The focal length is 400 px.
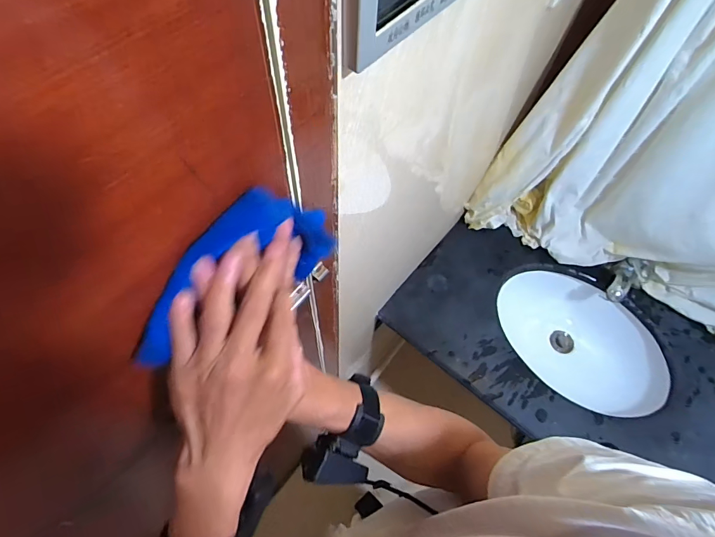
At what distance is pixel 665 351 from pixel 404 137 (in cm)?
88.6

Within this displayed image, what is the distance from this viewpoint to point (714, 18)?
578mm

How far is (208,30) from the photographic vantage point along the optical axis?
0.596 ft

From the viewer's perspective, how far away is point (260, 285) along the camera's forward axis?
29.5cm

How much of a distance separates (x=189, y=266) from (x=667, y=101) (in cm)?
83.0

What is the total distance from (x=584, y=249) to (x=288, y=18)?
3.489 feet

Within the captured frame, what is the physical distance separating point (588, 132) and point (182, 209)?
0.84 m

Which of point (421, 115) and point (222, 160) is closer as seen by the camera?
point (222, 160)

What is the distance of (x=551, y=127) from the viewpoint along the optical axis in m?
0.82

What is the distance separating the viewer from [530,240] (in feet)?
3.56

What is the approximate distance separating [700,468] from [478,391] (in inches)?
17.04

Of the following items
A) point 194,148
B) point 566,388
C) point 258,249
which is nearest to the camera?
point 194,148

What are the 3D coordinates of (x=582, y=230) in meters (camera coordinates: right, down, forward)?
(0.588, -0.098, 1.060)

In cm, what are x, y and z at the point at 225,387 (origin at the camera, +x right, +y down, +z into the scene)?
(-9.4, 8.4, 28.3)

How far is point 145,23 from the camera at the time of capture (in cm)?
15.8

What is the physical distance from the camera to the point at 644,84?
2.274ft

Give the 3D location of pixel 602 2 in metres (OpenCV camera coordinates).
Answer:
(0.401, -0.436, 0.665)

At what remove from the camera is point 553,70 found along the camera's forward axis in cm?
79.2

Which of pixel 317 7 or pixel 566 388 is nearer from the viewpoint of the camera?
pixel 317 7

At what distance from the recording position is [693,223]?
834 millimetres

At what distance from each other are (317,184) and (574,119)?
0.65m

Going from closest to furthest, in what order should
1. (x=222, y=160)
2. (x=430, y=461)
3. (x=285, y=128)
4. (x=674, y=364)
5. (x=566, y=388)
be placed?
(x=222, y=160)
(x=285, y=128)
(x=430, y=461)
(x=674, y=364)
(x=566, y=388)

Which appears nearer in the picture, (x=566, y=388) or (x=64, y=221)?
(x=64, y=221)
